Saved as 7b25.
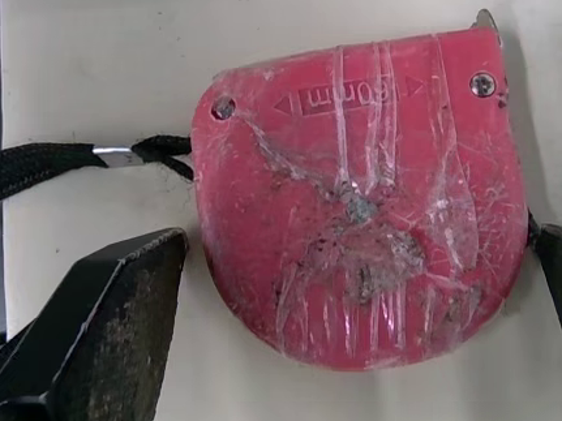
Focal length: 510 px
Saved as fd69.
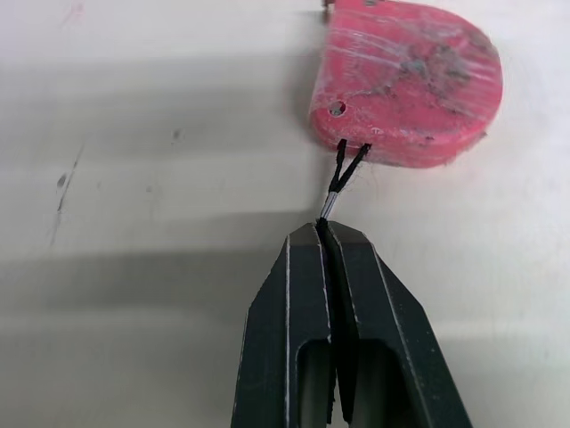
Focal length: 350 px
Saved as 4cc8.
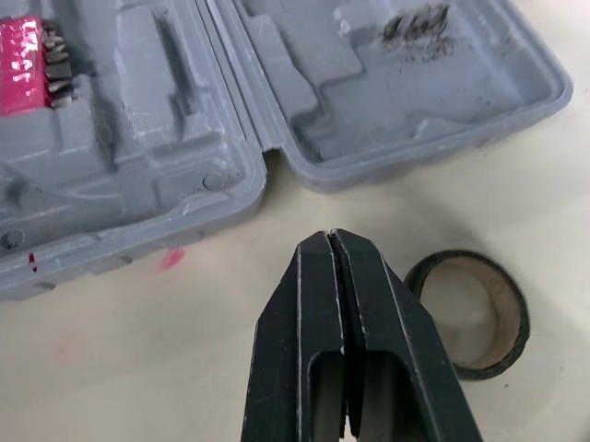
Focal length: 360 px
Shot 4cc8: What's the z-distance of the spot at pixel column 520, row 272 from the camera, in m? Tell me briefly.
Roughly 0.137 m from the viewpoint.
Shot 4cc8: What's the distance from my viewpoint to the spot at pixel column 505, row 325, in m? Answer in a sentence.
The depth is 0.126 m.
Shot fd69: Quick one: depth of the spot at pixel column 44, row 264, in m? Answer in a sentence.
It's 0.104 m away.
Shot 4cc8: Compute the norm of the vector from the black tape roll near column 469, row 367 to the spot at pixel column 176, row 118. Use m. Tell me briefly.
~0.138 m
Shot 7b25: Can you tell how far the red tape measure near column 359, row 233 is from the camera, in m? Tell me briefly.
Close to 0.085 m.
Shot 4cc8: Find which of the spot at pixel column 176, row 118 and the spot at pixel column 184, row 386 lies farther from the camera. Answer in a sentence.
The farther one is the spot at pixel column 176, row 118.
